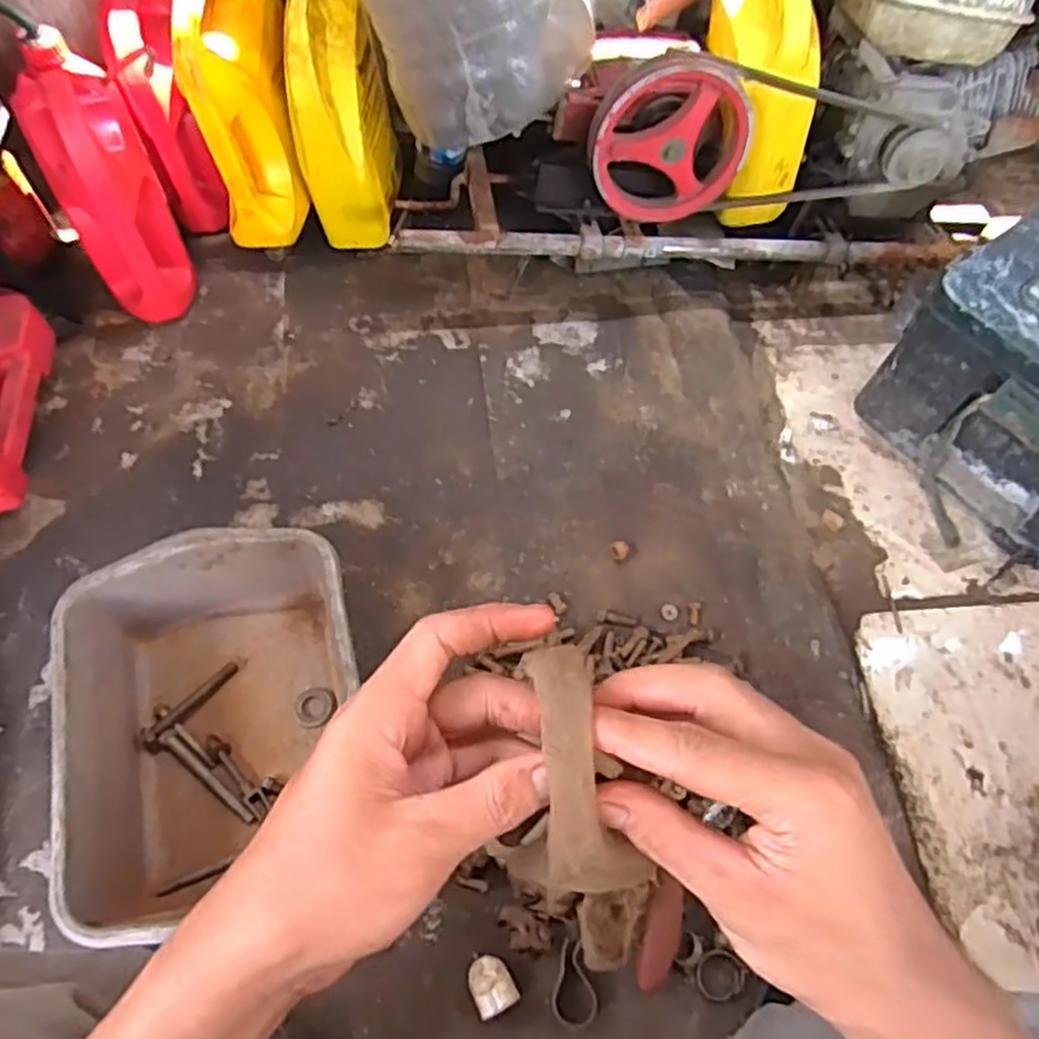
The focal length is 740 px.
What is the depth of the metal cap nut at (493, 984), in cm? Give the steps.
Edge pixels: (479, 956), (503, 1013)
Actual size ≈ 5.5 cm
Size in pixels = √((503 - 479)² + (1013 - 956)²) = 62 px
Distance = focal length × actual size / size in pixels = 740 × 5.5 / 62 = 65.6 cm
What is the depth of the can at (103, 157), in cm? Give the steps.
Edge pixels: (30, 33), (174, 320)
Actual size ≈ 40.1 cm
Size in pixels = √((174 - 30)² + (320 - 33)²) = 321 px
Distance = focal length × actual size / size in pixels = 740 × 40.1 / 321 = 92.4 cm
